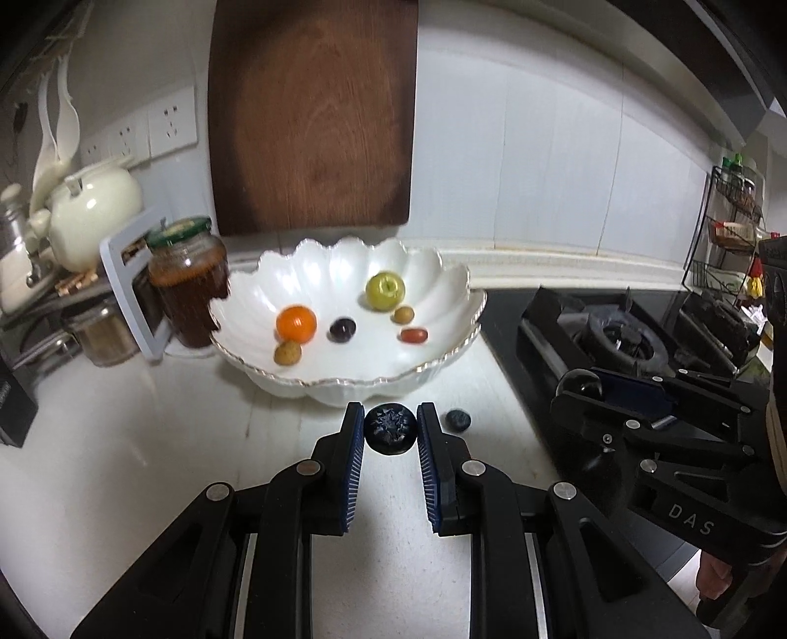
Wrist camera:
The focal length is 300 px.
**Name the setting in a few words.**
A kitchen countertop beside a stove

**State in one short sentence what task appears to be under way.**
A gripper is picking up small fruits, apparently to place them in a bowl.

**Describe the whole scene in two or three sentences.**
A black two-jaw gripper holds a small dark round fruit in front of a white scalloped dish containing several small fruits. A jar with a green lid, a pale pot and white utensils are on the left, and a wooden board stands against the wall behind. On the right are a gas stove, a second black gripper and part of a hand.

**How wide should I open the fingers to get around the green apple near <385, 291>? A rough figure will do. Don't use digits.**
five centimetres

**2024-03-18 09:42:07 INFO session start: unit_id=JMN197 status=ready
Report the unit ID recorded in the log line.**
The unit ID is JMN197.

